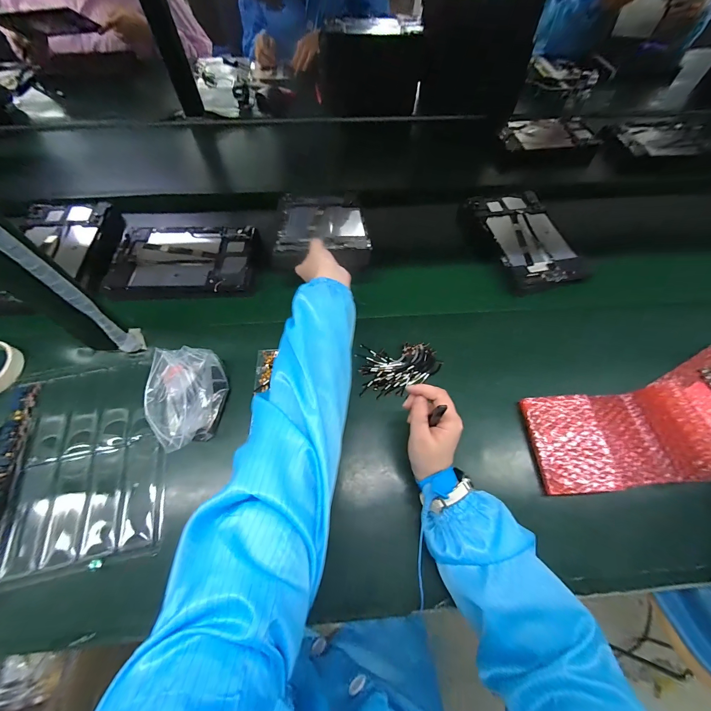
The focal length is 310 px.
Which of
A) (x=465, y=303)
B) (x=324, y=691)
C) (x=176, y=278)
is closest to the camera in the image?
(x=324, y=691)

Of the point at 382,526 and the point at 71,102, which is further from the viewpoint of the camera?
the point at 71,102

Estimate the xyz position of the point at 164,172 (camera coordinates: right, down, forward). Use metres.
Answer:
(-0.693, -0.665, 1.111)

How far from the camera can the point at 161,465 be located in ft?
1.316

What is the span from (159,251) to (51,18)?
0.988 meters

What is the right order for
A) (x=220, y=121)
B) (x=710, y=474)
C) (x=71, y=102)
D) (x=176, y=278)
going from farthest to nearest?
(x=71, y=102), (x=220, y=121), (x=176, y=278), (x=710, y=474)

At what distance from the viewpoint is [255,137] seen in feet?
2.819

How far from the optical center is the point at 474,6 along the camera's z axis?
2.364 feet

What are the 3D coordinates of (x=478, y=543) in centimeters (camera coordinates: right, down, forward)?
(12.5, 19.0, 31.0)

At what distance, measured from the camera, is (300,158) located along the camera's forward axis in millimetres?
899

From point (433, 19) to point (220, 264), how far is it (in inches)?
32.62

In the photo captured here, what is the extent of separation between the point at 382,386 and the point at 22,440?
49.3 centimetres

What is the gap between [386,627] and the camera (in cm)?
45.9

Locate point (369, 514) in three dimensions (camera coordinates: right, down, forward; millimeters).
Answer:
(17, 203, 391)

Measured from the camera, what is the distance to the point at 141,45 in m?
0.968

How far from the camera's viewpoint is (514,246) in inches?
23.19

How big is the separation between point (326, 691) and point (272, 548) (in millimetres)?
221

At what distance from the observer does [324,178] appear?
0.930 metres

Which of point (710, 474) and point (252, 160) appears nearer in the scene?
point (710, 474)

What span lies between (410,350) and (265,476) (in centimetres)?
30.4

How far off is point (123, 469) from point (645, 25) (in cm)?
167.1

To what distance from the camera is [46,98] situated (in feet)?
2.961

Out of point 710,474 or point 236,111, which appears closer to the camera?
point 710,474
